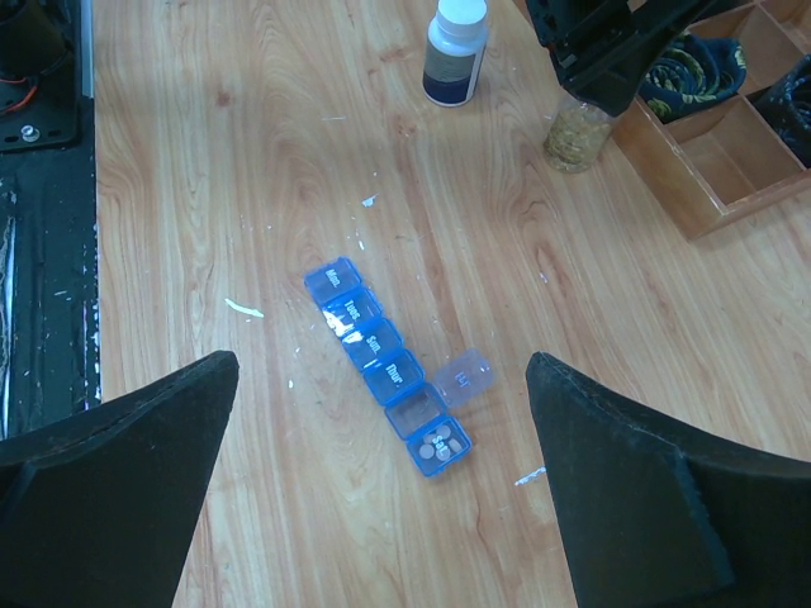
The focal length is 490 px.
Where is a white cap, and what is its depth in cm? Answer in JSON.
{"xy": [460, 18], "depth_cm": 38.4}
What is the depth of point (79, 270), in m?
0.390
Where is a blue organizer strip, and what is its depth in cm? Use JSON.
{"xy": [393, 373], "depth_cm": 34.9}
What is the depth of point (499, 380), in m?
0.374
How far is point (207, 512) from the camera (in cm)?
33.4
